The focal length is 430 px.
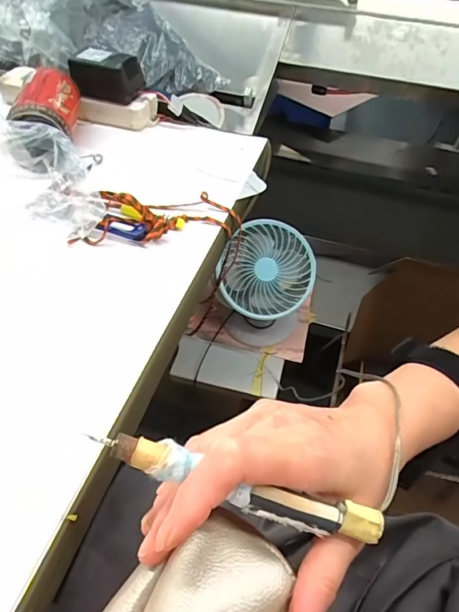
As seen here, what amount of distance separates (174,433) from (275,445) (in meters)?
0.91

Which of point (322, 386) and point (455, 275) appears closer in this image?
point (455, 275)

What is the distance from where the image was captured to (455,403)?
0.844 feet

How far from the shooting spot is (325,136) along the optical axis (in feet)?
5.00

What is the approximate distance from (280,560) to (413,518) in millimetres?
225

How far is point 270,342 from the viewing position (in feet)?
2.88

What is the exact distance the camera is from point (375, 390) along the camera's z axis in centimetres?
27.0

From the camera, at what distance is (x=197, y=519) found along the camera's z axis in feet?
0.56

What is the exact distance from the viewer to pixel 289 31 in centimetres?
69.5

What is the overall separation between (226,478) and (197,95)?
61.2cm

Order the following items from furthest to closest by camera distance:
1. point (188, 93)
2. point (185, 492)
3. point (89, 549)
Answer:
1. point (188, 93)
2. point (89, 549)
3. point (185, 492)

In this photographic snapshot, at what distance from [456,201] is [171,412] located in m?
1.03

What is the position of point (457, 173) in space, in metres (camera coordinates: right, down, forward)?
(0.696, -0.405, 1.265)

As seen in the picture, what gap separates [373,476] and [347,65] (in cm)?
65.6

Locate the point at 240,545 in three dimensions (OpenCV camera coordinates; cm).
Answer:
(0.5, 10.9, 19.8)

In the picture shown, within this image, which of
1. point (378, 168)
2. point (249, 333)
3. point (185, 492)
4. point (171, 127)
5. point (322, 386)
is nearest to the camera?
point (185, 492)

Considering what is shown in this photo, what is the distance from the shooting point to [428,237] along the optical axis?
130.3 cm

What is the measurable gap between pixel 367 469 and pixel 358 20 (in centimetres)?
71.5

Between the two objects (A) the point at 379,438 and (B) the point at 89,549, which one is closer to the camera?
(A) the point at 379,438

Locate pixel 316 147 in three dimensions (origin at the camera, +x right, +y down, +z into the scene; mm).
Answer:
(297, -537, 1421)

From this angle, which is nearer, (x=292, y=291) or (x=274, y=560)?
(x=274, y=560)

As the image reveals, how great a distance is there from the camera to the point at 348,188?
1.37 meters

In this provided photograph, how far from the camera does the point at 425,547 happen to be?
0.33 meters
